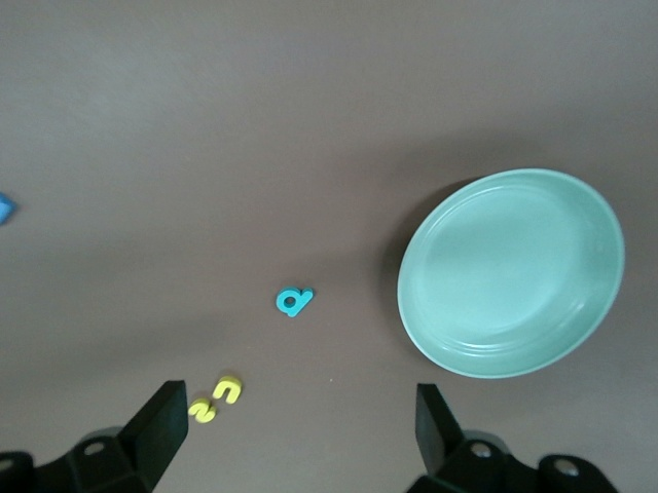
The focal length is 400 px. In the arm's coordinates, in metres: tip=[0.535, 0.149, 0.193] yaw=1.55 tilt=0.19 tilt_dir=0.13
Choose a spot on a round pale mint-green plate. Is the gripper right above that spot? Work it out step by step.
Round pale mint-green plate: pixel (512, 267)
Going straight down, the gripper lands at: (310, 247)
Error right in the picture ≈ 0.186 m
Error up in the picture ≈ -0.023 m
Picture right, in the arm's axes = (cos(yaw), sin(yaw)) = (cos(1.55), sin(1.55)) = (0.021, 1.000)
Picture up, in the arm's axes = (-sin(yaw), cos(yaw)) = (-1.000, 0.021)
Move = error right × picture right + error up × picture up = 0.186 × (0.021, 1.000) + (-0.023) × (-1.000, 0.021) = (0.027, 0.186) m
New position = tip + move = (0.535, 0.149) + (0.027, 0.186) = (0.562, 0.335) m
Distance to move = √(0.027² + 0.186²) = 0.188 m
Lined up (within 0.02 m)? 0.188 ≥ 0.02, so no
